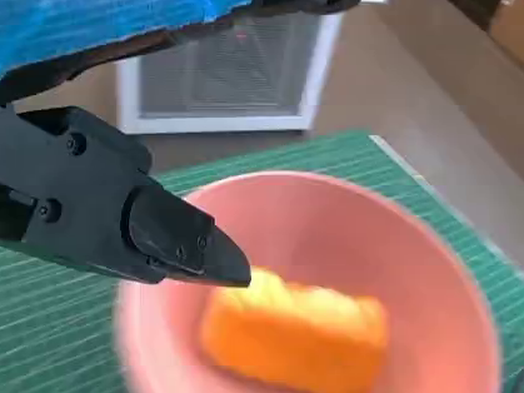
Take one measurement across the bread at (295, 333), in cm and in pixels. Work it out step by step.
True size ≈ 10.5 cm
Edge pixels: (204, 310), (387, 357)
Size in pixels = √((387 - 204)² + (357 - 310)²) = 189 px
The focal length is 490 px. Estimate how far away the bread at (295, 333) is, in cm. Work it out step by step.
Distance from the camera = focal length · true size / size in pixels = 490 · 10.5 / 189 = 27.2 cm
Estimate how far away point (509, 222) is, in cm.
151.8
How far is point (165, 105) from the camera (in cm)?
140.6
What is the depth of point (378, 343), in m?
0.270
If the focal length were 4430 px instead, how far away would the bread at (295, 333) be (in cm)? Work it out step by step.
Distance from the camera = focal length · true size / size in pixels = 4430 · 10.5 / 189 = 246.1 cm
